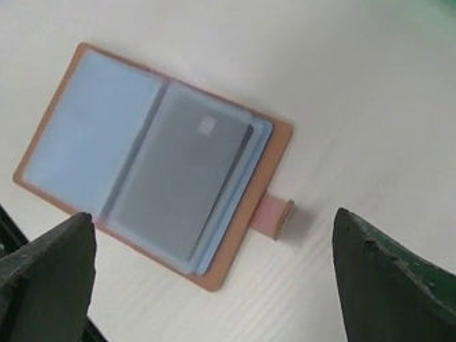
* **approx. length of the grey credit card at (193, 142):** 10 centimetres
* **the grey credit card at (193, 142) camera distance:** 31 centimetres
